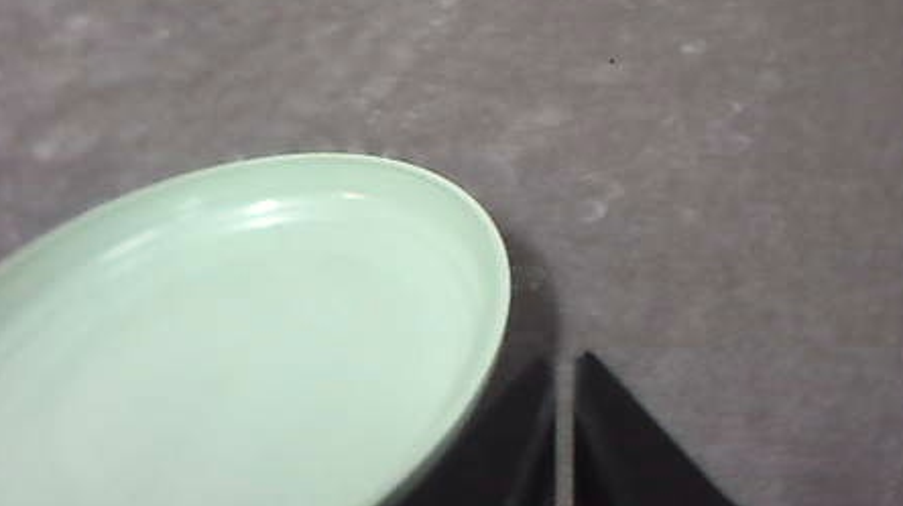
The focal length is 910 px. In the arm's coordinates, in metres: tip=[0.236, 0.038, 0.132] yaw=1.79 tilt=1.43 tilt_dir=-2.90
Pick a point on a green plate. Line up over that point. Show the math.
Green plate: at (177, 393)
Spot straight below the gripper: below the image
Offset right in the image ≈ -0.149 m
Offset up in the image ≈ 0.136 m
Image right, in the arm's axes = (cos(yaw), sin(yaw)) = (cos(1.79), sin(1.79)) = (-0.217, 0.976)
Image up, in the arm's axes = (-sin(yaw), cos(yaw)) = (-0.976, -0.217)
Move = offset right × image right + offset up × image up = -0.149 × (-0.217, 0.976) + 0.136 × (-0.976, -0.217) = (-0.100, -0.175) m
Target = tip + move = (0.236, 0.038) + (-0.100, -0.175) = (0.136, -0.137) m
Distance to move = √((-0.100)² + (-0.175)²) = 0.202 m
Lined up before the move (within 0.02 m)? 0.202 ≥ 0.02, so no
